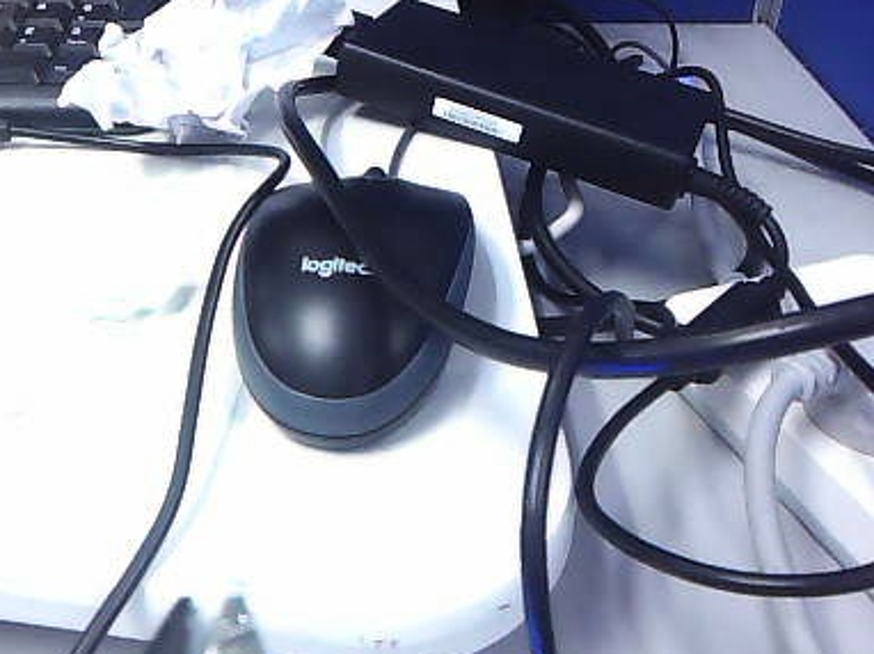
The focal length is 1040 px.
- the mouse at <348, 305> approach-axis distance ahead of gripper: 133 millimetres
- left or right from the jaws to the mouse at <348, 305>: Right
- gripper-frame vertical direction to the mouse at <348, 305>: Down
